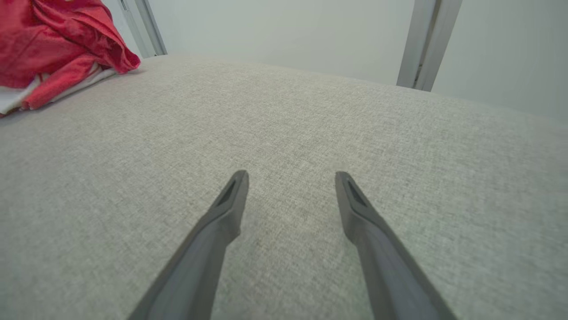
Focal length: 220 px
Can you tell me which is farther away, pixel (116, 174) or the garment at (53, 45)? Reply in plain English. In terms of distance to the camera, between pixel (116, 174) and the garment at (53, 45) the larger belongs to the garment at (53, 45).
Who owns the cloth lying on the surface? The photo can't tell us who owns it.
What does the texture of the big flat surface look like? It looks finely speckled, like a grey woven or felt-like fabric.
How far into the scene is pixel (349, 257), counting from the camera, in m? Reply in plain English. The picture puts pixel (349, 257) at a depth of 0.092 m.
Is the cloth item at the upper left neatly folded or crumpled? It is crumpled in a loose heap.
